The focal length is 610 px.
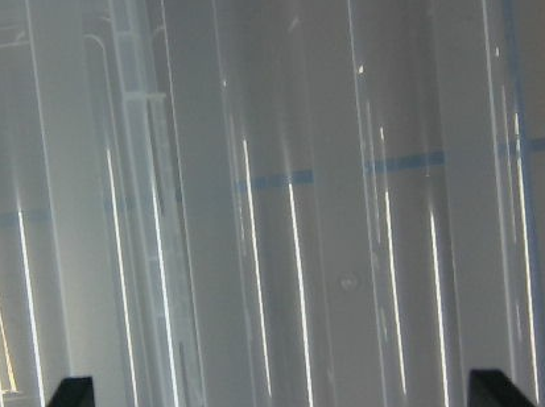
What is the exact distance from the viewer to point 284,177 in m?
0.287

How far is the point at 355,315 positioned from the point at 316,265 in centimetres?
3.1

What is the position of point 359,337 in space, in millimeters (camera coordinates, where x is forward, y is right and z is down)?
(302, 41, 64)

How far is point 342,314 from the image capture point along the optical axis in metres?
0.299

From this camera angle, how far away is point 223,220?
28.7 cm

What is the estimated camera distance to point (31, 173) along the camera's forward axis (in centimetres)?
28.4

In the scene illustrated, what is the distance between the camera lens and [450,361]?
307 mm

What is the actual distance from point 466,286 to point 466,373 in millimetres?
43

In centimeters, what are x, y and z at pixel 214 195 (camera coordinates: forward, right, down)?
(28.5, -2.7, -0.4)

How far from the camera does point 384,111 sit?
28.8 centimetres

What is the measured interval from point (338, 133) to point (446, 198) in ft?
0.197

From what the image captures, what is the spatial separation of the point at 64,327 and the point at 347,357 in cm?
13.7

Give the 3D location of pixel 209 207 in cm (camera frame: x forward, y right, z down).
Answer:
(28.6, -3.0, 0.2)

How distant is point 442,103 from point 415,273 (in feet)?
0.267

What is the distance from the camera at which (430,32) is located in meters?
0.285

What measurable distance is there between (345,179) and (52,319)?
6.11 inches

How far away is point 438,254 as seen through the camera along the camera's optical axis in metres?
0.300

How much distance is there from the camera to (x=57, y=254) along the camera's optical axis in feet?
0.947
